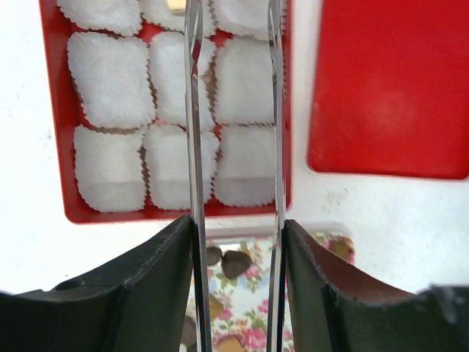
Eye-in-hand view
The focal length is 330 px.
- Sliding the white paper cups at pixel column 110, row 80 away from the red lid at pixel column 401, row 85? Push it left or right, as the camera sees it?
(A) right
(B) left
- B
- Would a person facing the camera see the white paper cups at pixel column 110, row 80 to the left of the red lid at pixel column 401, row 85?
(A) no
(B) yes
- A
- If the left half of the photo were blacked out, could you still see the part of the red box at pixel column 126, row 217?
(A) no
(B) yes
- A
